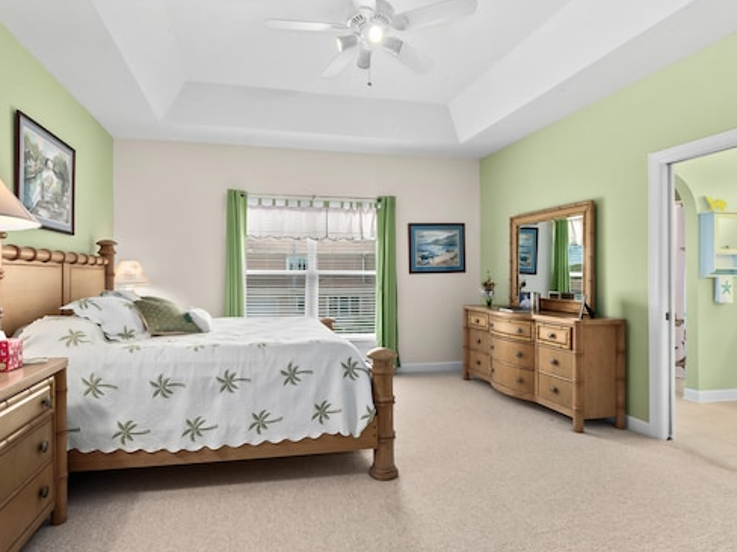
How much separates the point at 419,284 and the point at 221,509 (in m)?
3.78

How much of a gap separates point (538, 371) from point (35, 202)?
4.07 metres

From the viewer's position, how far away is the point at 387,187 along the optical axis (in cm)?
547

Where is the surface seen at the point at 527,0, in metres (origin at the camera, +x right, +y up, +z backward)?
(1.04, 1.82, -3.09)

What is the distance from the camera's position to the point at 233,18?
3.17m

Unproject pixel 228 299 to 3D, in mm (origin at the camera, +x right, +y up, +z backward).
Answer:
(-1515, -252, -4832)

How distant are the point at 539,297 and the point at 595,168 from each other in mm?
1304

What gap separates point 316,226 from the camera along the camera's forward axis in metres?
5.26

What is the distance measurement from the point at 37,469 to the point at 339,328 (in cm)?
385

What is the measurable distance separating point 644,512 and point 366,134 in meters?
3.84

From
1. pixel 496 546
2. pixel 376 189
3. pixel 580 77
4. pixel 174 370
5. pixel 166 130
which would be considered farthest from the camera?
pixel 376 189

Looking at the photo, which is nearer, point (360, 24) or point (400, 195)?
point (360, 24)

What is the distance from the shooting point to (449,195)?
572 centimetres

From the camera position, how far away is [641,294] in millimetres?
3611

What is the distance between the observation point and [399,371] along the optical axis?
5472 millimetres

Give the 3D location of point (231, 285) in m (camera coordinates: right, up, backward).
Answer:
(-1.49, -0.11, -4.85)

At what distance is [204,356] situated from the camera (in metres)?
2.46

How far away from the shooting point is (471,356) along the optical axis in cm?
516

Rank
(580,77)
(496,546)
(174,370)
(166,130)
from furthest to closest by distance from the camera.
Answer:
1. (166,130)
2. (580,77)
3. (174,370)
4. (496,546)

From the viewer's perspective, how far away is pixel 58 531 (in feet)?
6.51

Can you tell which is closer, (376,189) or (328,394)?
(328,394)

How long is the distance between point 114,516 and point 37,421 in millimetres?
678
